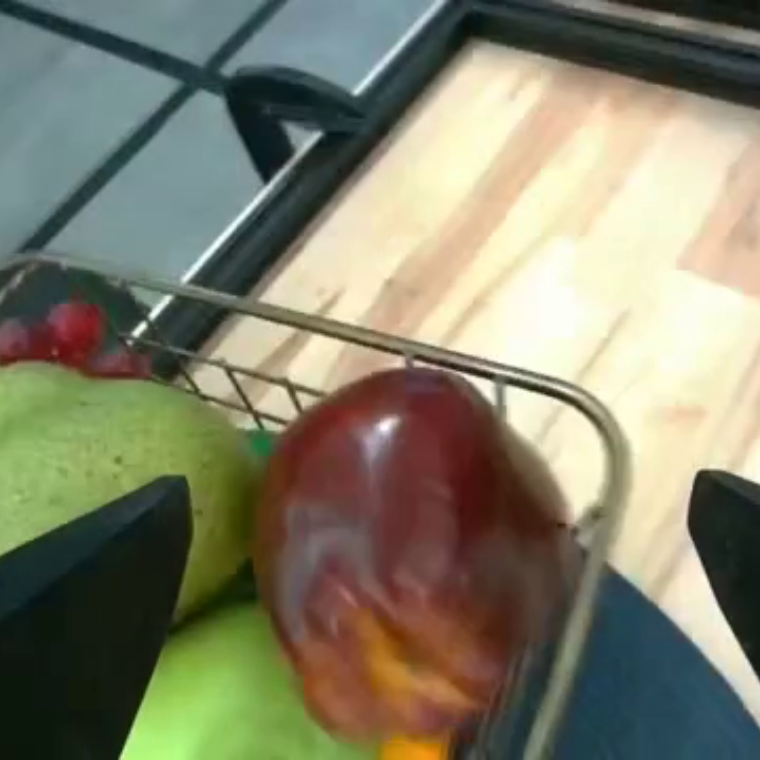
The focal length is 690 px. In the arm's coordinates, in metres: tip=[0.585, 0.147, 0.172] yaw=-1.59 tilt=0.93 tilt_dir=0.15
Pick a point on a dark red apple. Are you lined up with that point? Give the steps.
Dark red apple: at (404, 526)
Spot straight below the gripper: (460, 559)
Gap right in the picture ≈ -0.011 m
Gap up in the picture ≈ 0.007 m
Picture right, in the arm's axes = (cos(yaw), sin(yaw)) = (cos(-1.59), sin(-1.59)) = (-0.019, -1.000)
Picture up, in the arm's axes = (-sin(yaw), cos(yaw)) = (1.000, -0.019)
Move = gap right × picture right + gap up × picture up = -0.011 × (-0.019, -1.000) + 0.007 × (1.000, -0.019) = (0.007, 0.011) m
New position = tip + move = (0.585, 0.147) + (0.007, 0.011) = (0.592, 0.158) m
Distance to move = √(0.007² + 0.011²) = 0.013 m
Lined up (within 0.02 m)? 0.013 < 0.02, so yes
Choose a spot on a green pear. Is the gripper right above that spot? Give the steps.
Green pear: at (98, 457)
Spot straight below the gripper: (460, 559)
Gap right in the picture ≈ -0.085 m
Gap up in the picture ≈ 0.030 m
Picture right, in the arm's axes = (cos(yaw), sin(yaw)) = (cos(-1.59), sin(-1.59)) = (-0.019, -1.000)
Picture up, in the arm's axes = (-sin(yaw), cos(yaw)) = (1.000, -0.019)
Move = gap right × picture right + gap up × picture up = -0.085 × (-0.019, -1.000) + 0.030 × (1.000, -0.019) = (0.032, 0.084) m
New position = tip + move = (0.585, 0.147) + (0.032, 0.084) = (0.617, 0.231) m
Distance to move = √(0.032² + 0.084²) = 0.090 m
Lined up (within 0.02 m)? 0.090 ≥ 0.02, so no
